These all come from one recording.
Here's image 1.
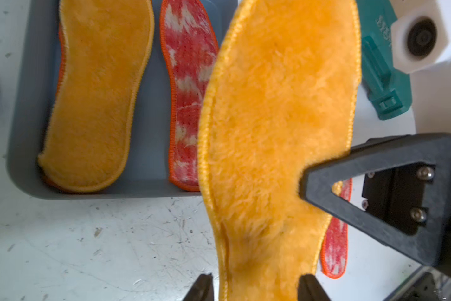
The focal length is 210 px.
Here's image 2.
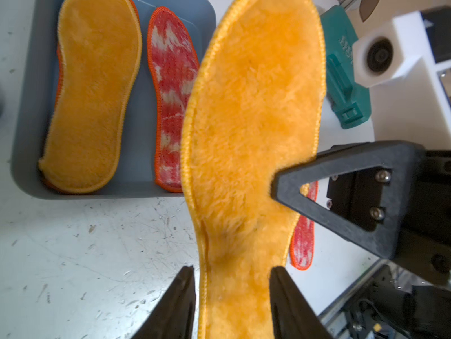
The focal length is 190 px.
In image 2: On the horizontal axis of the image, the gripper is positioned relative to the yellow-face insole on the right.
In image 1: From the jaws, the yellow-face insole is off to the left as seen in the photo.
